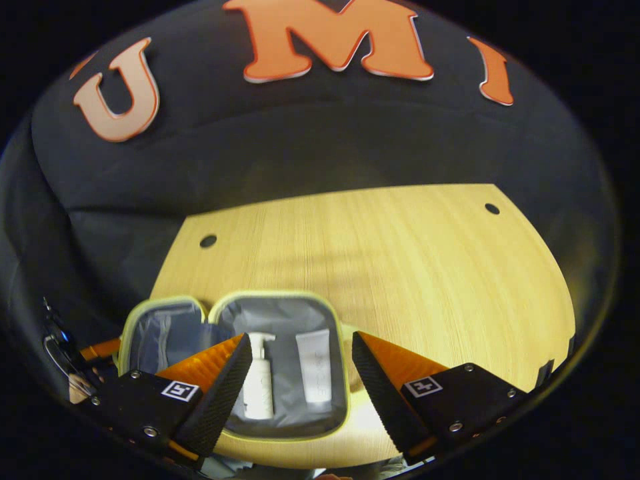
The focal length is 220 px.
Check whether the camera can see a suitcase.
Yes
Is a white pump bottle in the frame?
Yes
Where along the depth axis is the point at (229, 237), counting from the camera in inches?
~21.9in
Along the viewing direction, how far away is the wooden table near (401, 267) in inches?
~17.1in
